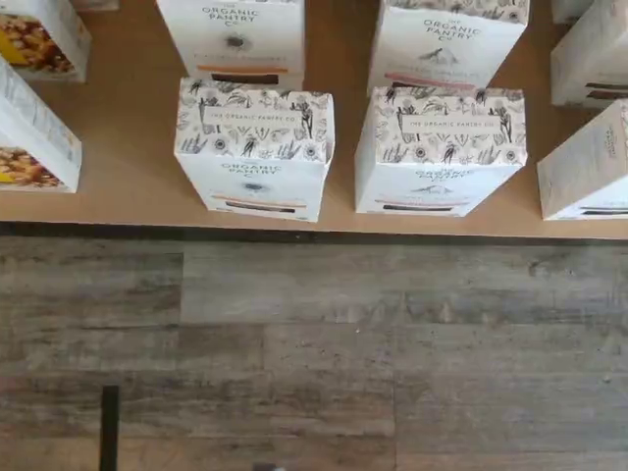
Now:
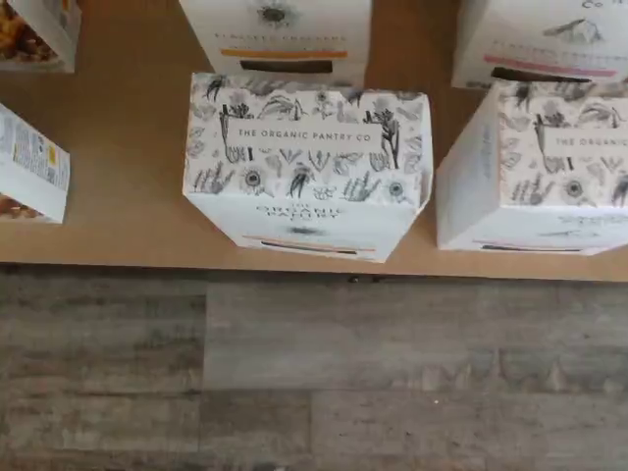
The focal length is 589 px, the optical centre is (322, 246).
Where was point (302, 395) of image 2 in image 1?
[257, 327]
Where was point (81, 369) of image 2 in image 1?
[85, 309]
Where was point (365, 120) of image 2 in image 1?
[291, 108]
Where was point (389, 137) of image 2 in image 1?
[306, 119]
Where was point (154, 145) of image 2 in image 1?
[145, 135]
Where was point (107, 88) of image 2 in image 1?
[109, 93]
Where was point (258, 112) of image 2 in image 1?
[224, 102]
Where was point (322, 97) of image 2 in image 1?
[264, 94]
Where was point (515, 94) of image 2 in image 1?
[386, 94]
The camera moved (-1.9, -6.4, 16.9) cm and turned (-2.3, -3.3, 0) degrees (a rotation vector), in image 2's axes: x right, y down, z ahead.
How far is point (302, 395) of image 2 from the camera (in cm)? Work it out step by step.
Match in image 1: (257, 327)
Lens distortion: small
Without the rotation = (257, 327) rotated by (2.3, 3.3, 0) degrees = (291, 303)
Disparity in y = 303 - 395 = -92 px
Pixels from centre = 303 - 246 = 57 px
Depth = (focal length * move down - pixels from centre * move ahead) / disparity = (589 * (-6.4) - 57 * 16.9) / (-92) = (-3769.6 - 963.3) / (-92) = -4732.9 / (-92) = 51.4 cm
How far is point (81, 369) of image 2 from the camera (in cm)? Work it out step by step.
Match in image 1: (85, 309)
Lens distortion: small
Without the rotation = (85, 309) rotated by (2.3, 3.3, 0) degrees = (124, 284)
Disparity in y = 284 - 369 = -85 px
Pixels from centre = 284 - 246 = 38 px
Depth = (focal length * move down - pixels from centre * move ahead) / disparity = (589 * (-6.4) - 38 * 16.9) / (-85) = (-3769.6 - 642.2) / (-85) = -4411.8 / (-85) = 51.9 cm
